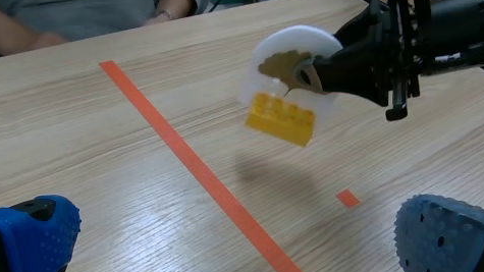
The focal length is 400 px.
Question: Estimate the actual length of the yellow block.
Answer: 0.062 meters.

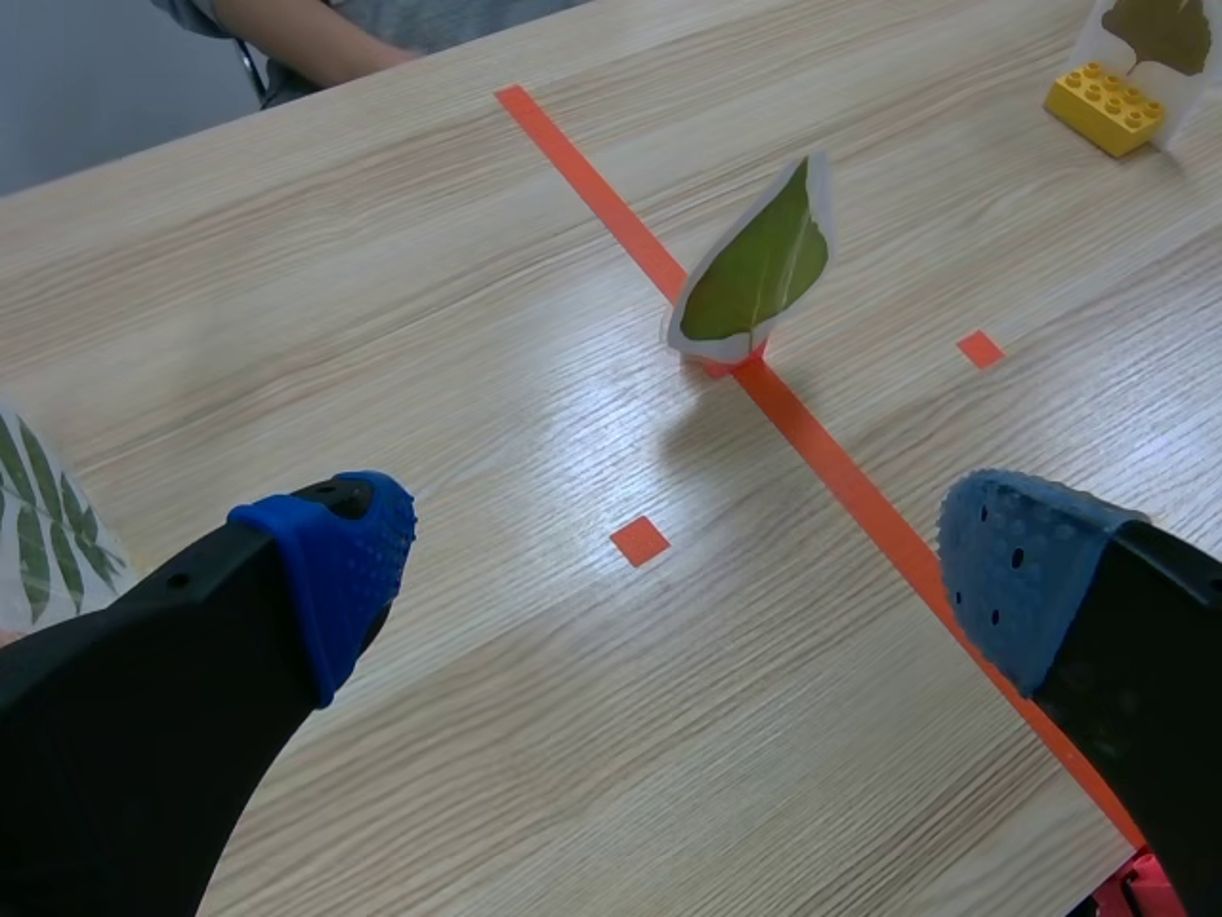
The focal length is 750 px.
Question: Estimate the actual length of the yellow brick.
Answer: 0.064 meters.

